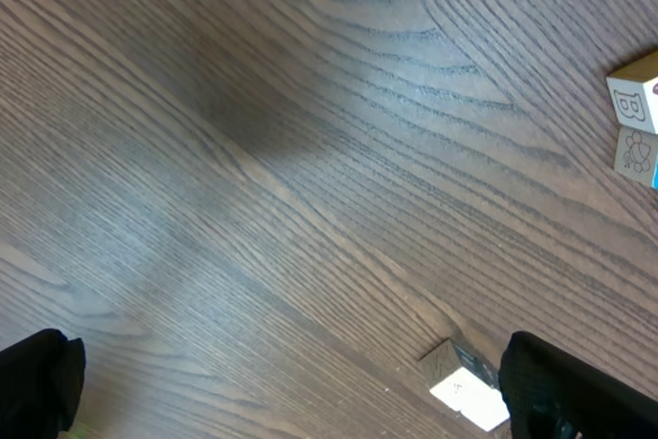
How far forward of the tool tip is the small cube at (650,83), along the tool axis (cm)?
14
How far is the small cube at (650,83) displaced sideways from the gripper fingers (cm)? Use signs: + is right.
19
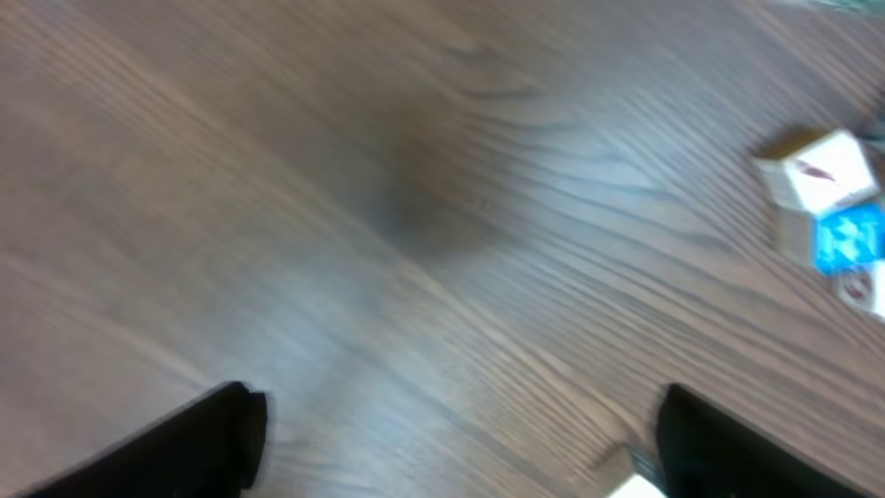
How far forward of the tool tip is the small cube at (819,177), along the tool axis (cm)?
14
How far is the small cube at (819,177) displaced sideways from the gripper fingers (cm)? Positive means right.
18
